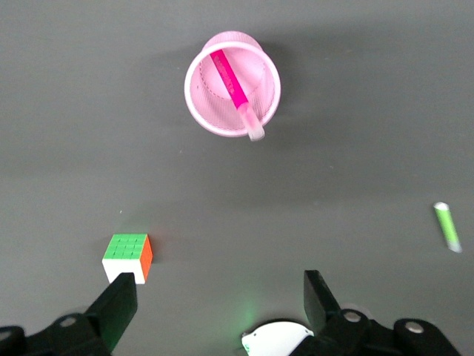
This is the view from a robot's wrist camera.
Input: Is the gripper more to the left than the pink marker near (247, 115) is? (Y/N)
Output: Y
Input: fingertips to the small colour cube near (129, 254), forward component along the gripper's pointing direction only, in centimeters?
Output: 29.6 cm
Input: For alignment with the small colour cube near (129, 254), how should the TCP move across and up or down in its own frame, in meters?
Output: left by 0.170 m; down by 0.083 m
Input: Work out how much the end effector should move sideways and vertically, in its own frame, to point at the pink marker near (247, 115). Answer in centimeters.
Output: right by 1.8 cm; up by 11.6 cm
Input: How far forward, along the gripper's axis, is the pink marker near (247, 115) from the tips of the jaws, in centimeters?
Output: 12.9 cm
